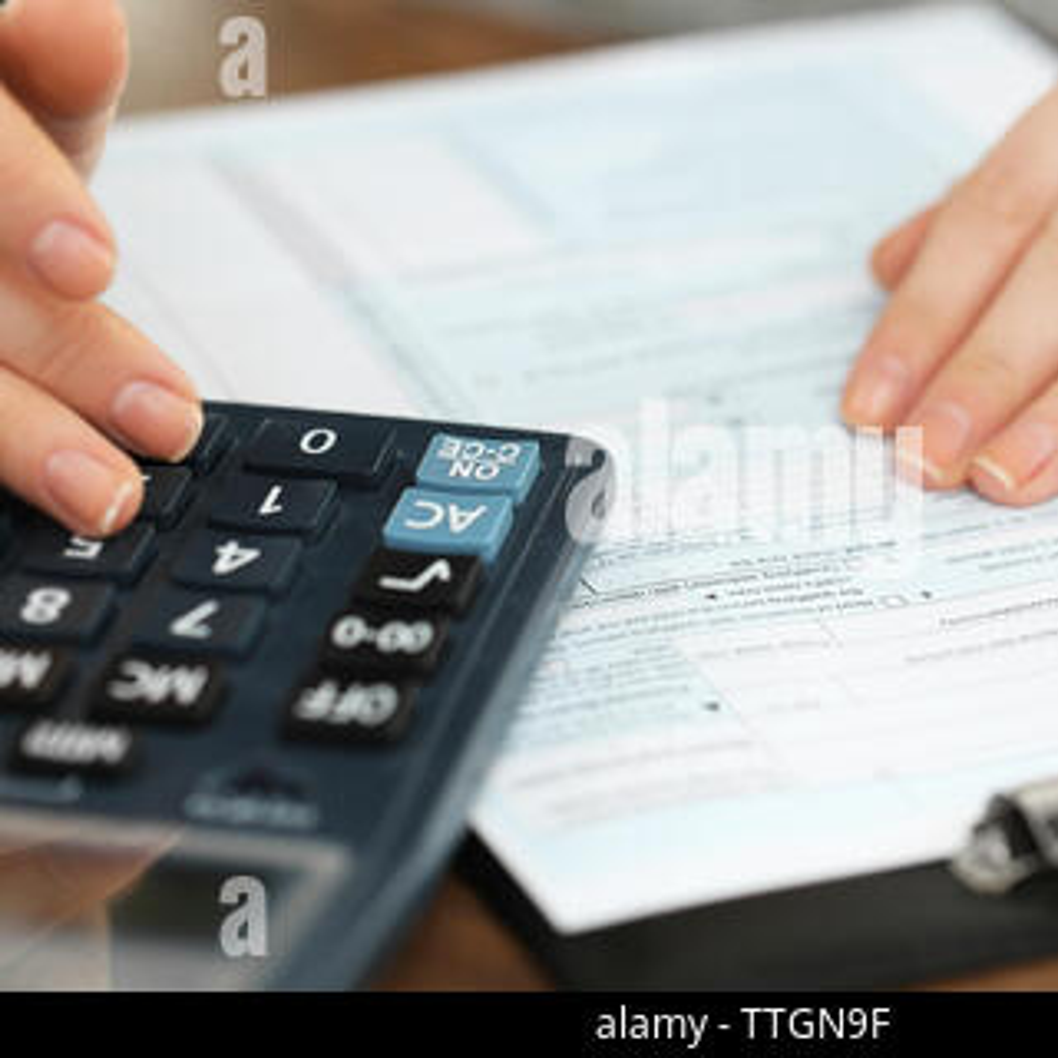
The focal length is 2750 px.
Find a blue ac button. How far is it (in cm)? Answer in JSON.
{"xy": [447, 524], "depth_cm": 30.5}
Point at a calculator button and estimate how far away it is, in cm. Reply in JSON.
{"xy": [325, 451], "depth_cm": 31.7}
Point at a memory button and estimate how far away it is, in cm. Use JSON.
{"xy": [74, 748], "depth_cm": 27.6}
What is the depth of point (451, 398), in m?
0.363
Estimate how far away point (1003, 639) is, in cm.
31.1
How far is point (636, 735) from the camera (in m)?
0.296
